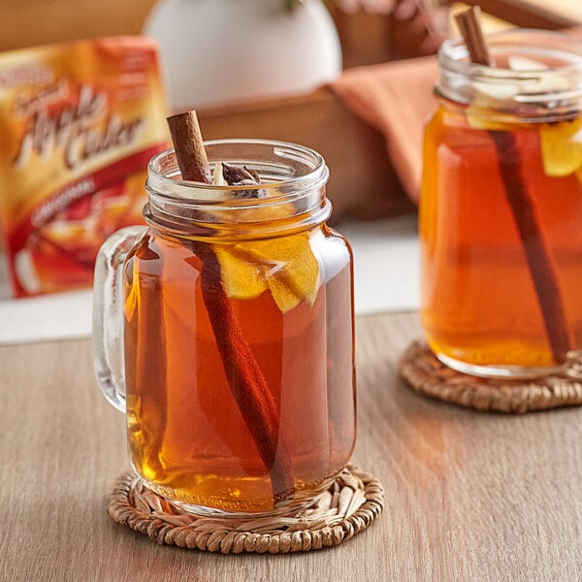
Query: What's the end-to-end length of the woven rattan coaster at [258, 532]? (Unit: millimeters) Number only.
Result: 94
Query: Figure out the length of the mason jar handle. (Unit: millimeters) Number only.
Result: 63
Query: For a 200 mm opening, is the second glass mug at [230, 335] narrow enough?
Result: Yes.
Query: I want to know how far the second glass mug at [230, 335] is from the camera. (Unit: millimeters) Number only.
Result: 606
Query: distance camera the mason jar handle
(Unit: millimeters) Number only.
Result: 656
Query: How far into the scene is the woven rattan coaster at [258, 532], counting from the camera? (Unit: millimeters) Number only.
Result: 630
